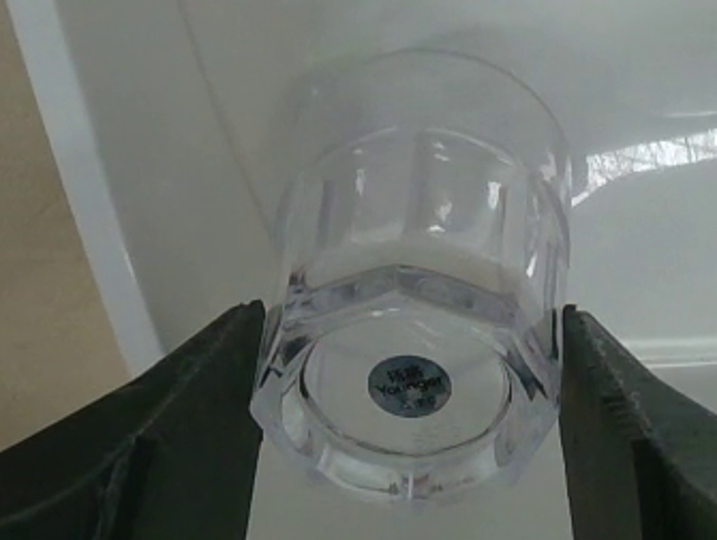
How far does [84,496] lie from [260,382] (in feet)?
0.187

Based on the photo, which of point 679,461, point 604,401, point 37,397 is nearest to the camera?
point 679,461

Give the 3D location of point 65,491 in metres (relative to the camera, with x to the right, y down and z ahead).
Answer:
(-0.026, 0.019, 0.079)

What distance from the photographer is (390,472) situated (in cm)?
13.8

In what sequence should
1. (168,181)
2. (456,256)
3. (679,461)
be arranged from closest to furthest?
(679,461) < (456,256) < (168,181)

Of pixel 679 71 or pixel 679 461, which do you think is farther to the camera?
pixel 679 71

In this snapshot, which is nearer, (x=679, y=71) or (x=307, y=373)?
(x=307, y=373)

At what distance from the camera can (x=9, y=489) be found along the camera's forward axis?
0.263 ft

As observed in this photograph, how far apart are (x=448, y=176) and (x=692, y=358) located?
0.121 m

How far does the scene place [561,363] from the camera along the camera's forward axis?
13.4cm

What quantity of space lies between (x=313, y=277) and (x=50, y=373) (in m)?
0.152

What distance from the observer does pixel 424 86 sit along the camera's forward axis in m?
0.165

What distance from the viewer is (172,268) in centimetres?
15.5

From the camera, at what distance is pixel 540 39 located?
0.640 ft

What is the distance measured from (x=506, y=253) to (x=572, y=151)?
86 mm

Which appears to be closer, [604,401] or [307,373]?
[604,401]

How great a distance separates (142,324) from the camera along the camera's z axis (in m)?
0.150

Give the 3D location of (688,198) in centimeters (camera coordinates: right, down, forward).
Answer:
(8.5, -1.8, 20.6)

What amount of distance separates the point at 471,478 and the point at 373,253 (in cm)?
4.0

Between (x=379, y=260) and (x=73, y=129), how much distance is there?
0.174ft

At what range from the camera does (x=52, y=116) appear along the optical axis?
136 mm

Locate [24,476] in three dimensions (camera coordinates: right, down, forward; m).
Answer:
(-0.031, 0.019, 0.085)

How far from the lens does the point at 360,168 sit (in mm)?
144
